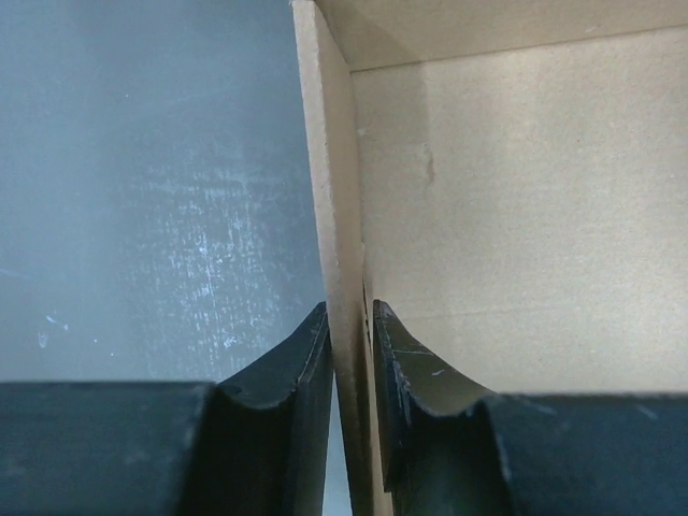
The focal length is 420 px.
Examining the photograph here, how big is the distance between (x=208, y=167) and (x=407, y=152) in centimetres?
7.5

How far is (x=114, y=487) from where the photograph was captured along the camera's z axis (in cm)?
2.9

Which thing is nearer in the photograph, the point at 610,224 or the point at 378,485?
the point at 378,485

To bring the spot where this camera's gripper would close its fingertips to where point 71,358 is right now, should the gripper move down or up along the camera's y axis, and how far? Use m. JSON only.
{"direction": "down", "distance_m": 0.023}

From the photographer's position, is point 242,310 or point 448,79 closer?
point 448,79

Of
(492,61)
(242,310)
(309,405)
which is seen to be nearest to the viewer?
(309,405)

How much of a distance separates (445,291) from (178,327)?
0.353ft

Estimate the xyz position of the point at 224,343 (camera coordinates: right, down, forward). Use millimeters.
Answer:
(-51, 34, 170)

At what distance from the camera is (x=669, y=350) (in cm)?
15.7

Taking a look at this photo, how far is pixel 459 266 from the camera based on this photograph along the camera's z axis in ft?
0.515

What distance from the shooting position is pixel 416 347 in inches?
4.00

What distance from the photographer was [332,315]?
0.101 metres

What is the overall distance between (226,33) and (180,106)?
0.102 feet

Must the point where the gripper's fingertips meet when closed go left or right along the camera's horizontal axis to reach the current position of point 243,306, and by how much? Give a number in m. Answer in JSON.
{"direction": "left", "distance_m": 0.043}

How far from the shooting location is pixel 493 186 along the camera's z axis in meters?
0.152

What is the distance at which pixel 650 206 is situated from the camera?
0.149m

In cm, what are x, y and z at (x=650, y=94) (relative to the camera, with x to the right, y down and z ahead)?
(10.3, -5.6, 14.2)

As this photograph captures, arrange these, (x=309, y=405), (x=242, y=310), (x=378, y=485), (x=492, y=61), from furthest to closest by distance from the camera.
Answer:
(x=242, y=310), (x=492, y=61), (x=378, y=485), (x=309, y=405)

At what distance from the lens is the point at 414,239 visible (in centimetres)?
15.6

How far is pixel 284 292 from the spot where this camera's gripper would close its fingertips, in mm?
31

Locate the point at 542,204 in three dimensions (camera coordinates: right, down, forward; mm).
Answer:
(70, -20, 151)

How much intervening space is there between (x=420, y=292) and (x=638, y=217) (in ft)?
0.270

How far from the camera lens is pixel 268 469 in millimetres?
53

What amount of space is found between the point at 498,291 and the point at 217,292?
0.109 m

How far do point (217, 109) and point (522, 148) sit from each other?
112 millimetres

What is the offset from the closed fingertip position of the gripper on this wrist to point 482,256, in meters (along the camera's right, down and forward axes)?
(0.048, -0.020, 0.007)
